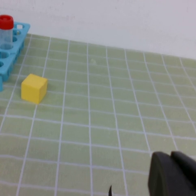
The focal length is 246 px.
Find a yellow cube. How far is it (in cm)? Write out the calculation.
Pixel: (33, 88)
Endpoints: (29, 101), (37, 75)
Apparent size = sqrt((37 - 29)^2 + (101 - 75)^2) = 27 px
Physical size ≈ 4.9 cm
Distance from the camera = focal length * physical size / apparent size = 246 * 4.9 / 27 = 44.6 cm
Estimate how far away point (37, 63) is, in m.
0.546
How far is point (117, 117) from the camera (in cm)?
44.9
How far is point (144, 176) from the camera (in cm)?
36.2
